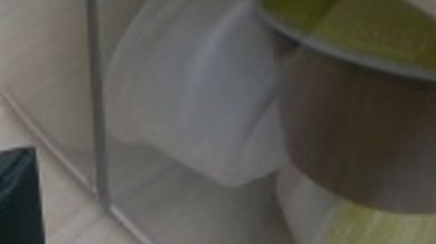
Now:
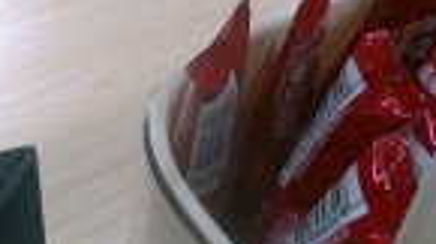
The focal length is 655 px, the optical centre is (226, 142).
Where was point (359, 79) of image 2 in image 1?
out of view
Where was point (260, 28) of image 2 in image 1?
out of view
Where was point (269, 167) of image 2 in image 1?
out of view
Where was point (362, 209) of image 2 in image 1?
out of view
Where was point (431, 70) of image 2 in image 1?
out of view
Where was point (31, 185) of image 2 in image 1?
on the gripper
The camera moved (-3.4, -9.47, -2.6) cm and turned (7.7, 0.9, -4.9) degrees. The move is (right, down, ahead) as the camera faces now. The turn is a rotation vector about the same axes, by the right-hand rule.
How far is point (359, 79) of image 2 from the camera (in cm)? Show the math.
Same point in image 1: out of view, so can't triangulate
Depth by eye ≈ 13.8 cm
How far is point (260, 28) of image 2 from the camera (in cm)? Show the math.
Same point in image 1: out of view, so can't triangulate
Depth by eye ≈ 15.6 cm
